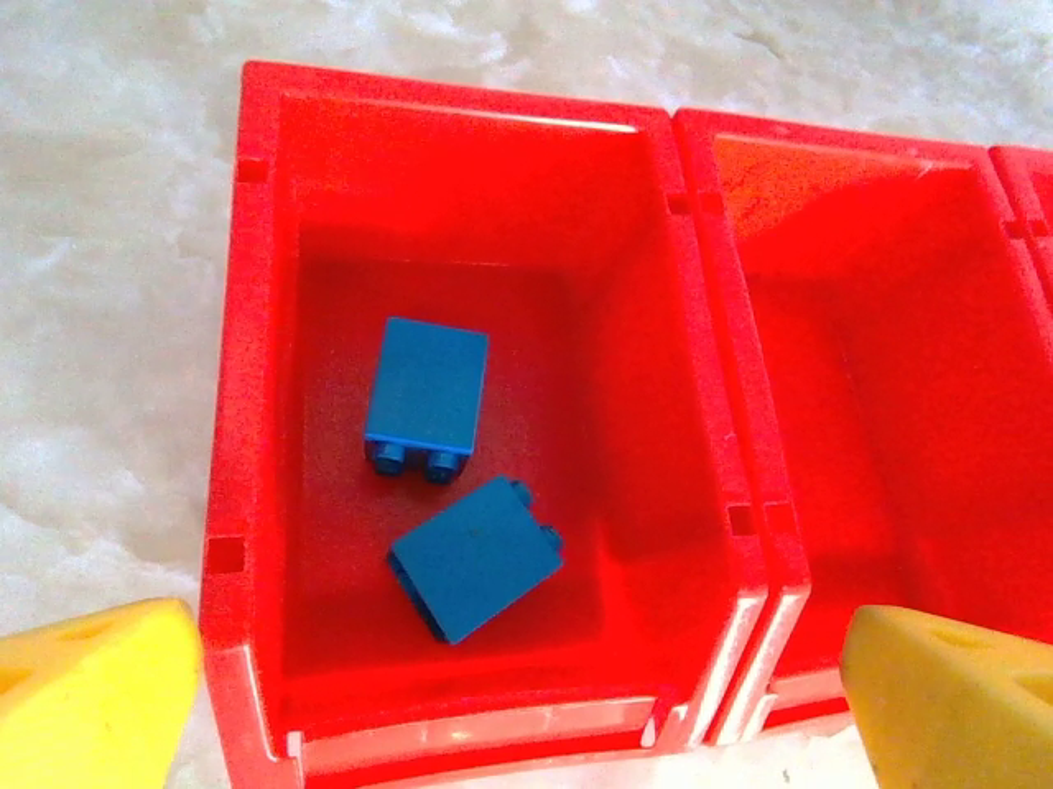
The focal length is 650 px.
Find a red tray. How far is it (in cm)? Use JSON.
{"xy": [524, 221], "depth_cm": 22.3}
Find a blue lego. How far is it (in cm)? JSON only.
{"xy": [481, 554], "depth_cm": 18.1}
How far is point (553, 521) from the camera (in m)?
0.22
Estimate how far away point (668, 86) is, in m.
0.31
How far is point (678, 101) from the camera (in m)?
0.31
